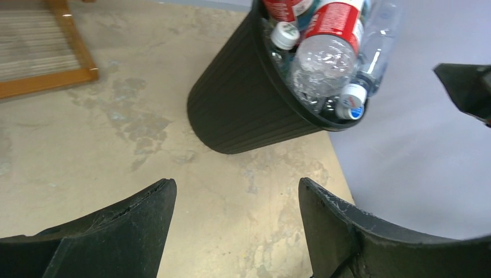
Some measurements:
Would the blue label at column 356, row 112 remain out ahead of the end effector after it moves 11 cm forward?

Yes

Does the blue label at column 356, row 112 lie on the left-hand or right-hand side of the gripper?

Right

